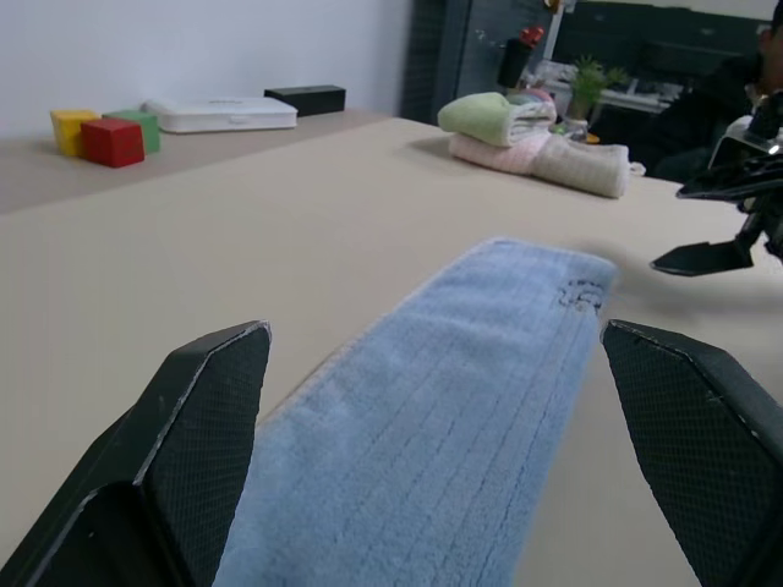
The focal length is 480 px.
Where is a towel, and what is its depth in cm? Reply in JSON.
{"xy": [398, 471], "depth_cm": 19.0}
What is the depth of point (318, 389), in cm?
23.4
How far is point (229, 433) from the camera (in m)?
0.08
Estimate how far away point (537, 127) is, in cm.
69.5
